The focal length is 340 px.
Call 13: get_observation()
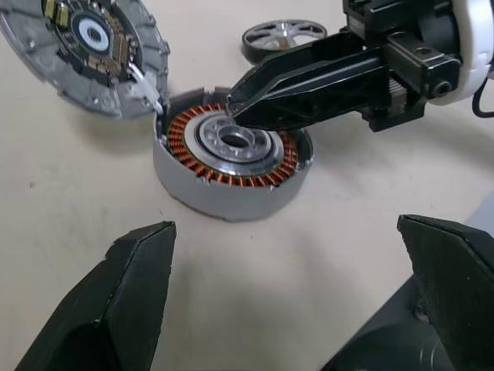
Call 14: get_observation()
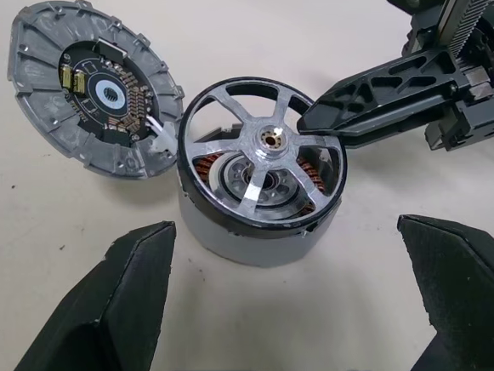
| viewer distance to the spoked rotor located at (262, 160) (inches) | 5.7 |
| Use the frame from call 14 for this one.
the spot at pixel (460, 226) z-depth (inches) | 3.2 |
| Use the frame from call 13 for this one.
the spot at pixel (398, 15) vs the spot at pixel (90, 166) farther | spot at pixel (90, 166) |
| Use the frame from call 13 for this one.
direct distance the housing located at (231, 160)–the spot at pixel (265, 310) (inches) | 3.0 |
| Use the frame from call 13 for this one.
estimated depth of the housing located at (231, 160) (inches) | 6.9 |
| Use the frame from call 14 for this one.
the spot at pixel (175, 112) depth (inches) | 7.4 |
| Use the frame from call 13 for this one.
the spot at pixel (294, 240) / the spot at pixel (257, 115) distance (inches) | 2.7 |
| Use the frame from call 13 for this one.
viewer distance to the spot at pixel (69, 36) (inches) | 5.9 |
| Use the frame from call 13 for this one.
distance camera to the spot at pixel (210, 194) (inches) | 6.4 |
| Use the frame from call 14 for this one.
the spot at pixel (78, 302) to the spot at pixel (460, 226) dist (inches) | 3.4 |
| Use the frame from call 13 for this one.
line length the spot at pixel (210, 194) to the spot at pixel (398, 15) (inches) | 4.4 |
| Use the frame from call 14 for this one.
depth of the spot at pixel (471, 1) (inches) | 4.9 |
